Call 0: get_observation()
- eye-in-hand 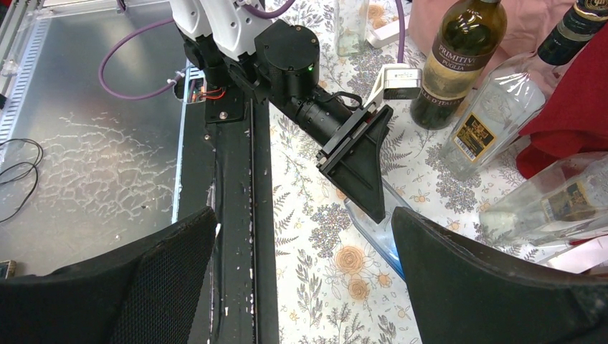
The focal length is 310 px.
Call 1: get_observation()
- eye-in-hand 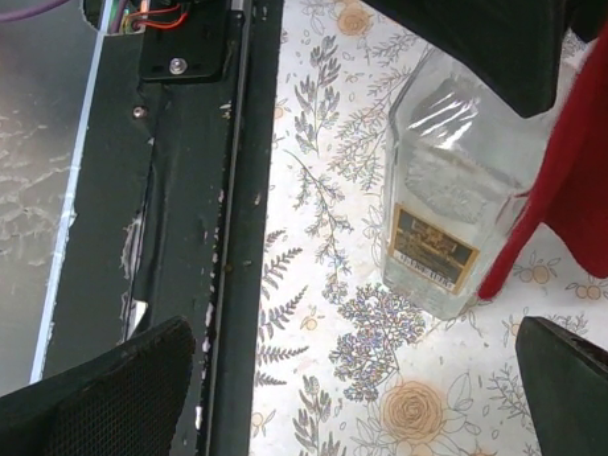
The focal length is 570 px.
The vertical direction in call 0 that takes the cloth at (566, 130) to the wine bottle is up.
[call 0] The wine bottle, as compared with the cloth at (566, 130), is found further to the left in the image.
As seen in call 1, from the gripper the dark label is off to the right.
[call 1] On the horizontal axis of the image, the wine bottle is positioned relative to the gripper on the right.
